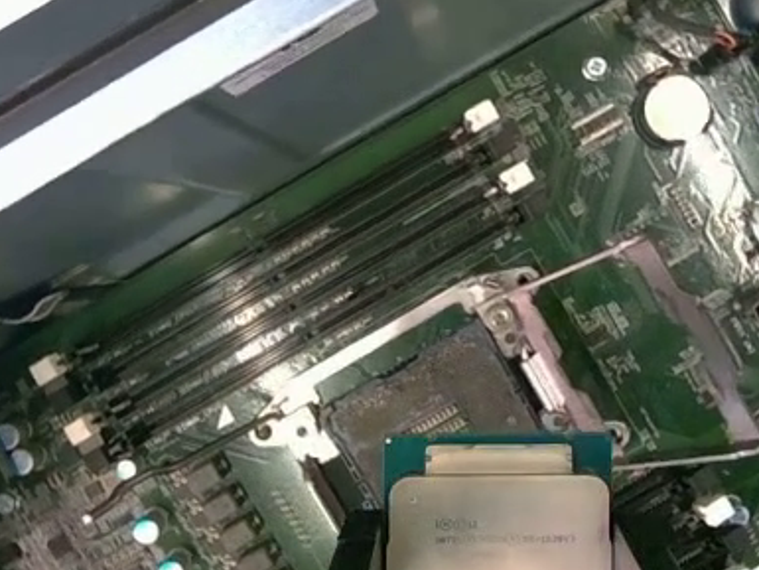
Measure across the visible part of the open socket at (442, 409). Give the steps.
Real span ≈ 5.6 cm
Edges: (352, 463), (509, 371)
Span in the image = √((509 - 352)² + (463 - 371)²) = 182 px
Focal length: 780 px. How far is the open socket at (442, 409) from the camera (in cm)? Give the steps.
Distance = focal length · real span / span in the image = 780 · 5.6 / 182 = 24.0 cm
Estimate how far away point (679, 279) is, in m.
0.246
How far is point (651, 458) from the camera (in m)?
0.246
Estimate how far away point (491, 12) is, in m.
0.187
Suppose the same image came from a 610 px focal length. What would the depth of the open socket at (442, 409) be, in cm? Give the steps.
Distance = focal length · real span / span in the image = 610 · 5.6 / 182 = 18.8 cm
